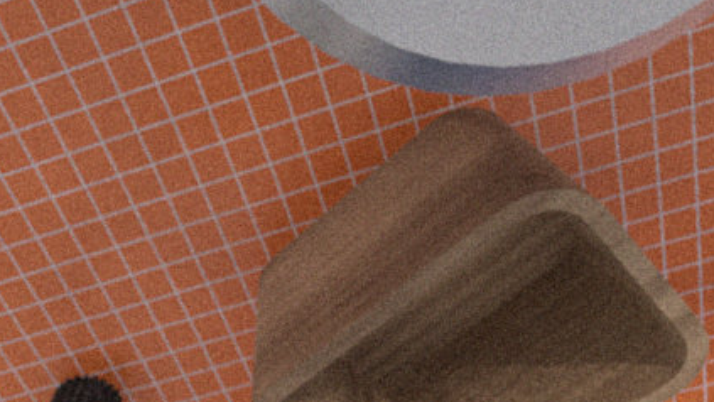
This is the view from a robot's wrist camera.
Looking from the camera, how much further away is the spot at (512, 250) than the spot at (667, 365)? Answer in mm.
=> about 48 millimeters
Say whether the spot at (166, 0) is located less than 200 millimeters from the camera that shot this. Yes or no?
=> yes
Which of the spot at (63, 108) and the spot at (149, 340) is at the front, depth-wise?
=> the spot at (63, 108)
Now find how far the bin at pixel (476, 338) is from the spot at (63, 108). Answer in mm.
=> about 161 millimeters
